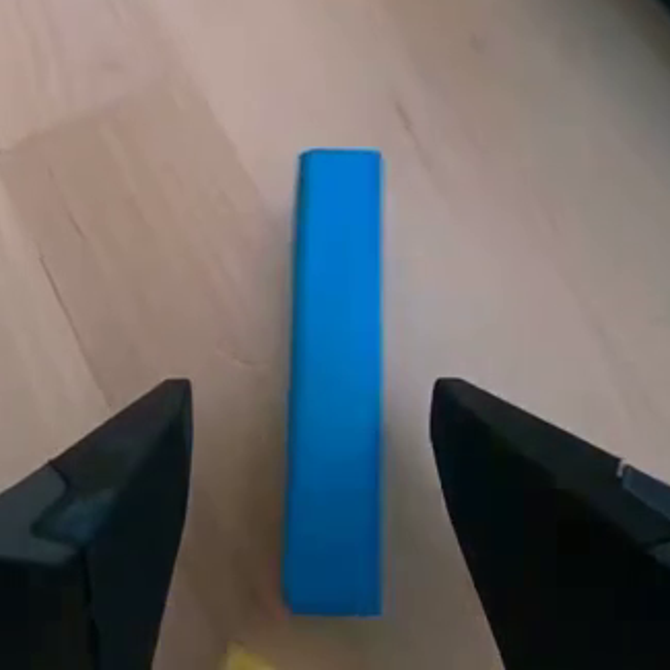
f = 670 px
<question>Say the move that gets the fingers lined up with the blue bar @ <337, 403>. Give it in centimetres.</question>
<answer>right 0.2 cm, up 0.4 cm</answer>
